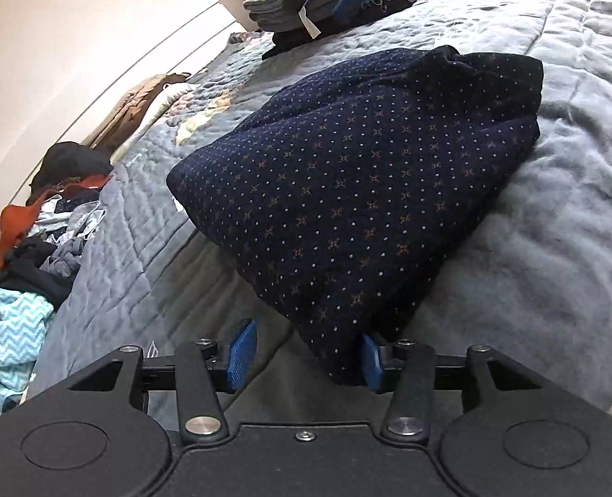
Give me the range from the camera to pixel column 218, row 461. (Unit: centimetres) 5.3
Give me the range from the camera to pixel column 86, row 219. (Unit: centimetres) 76.9
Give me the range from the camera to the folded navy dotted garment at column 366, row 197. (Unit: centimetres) 16.9
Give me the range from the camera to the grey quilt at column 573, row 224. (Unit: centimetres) 13.8
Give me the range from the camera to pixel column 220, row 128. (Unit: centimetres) 62.1
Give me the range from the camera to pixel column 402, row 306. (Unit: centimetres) 16.3
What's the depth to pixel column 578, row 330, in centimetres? 10.9
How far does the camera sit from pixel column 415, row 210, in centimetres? 16.1
